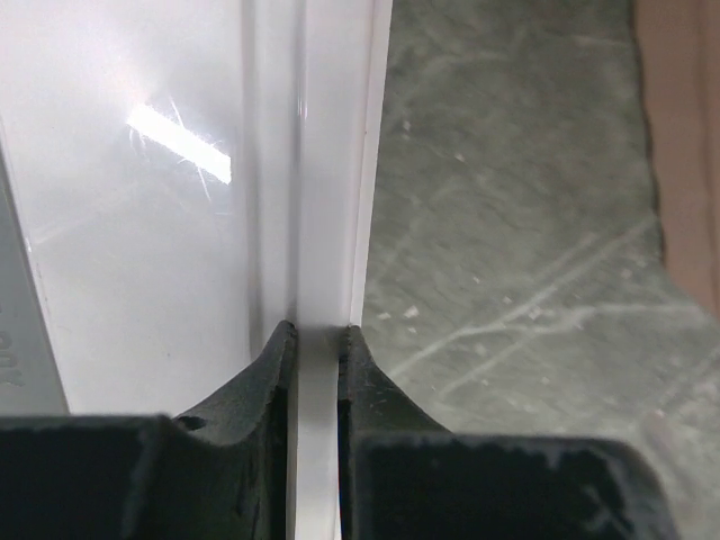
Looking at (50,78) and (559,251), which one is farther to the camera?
(559,251)

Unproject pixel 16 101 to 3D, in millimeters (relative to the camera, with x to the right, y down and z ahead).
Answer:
(-100, -49, 137)

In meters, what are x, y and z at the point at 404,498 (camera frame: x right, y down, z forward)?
(0.003, 0.015, 0.031)

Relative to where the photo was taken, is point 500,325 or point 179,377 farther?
point 500,325

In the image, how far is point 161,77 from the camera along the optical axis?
14.0 cm

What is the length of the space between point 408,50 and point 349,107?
5.7cm

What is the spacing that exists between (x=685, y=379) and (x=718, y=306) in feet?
0.365

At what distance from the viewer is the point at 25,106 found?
0.452 ft

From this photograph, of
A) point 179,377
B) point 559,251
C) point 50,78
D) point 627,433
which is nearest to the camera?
point 50,78

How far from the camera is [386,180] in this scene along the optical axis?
0.622 ft

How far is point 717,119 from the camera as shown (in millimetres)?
166

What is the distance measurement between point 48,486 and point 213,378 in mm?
166

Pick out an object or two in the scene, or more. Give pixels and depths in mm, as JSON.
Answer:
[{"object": "white storage-box lid", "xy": [331, 168], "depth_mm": 134}]

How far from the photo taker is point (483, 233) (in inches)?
8.41

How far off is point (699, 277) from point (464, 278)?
10.6cm

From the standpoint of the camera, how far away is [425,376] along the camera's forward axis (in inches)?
9.58

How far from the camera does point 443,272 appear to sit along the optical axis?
21.7cm

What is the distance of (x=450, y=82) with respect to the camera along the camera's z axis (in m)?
0.179
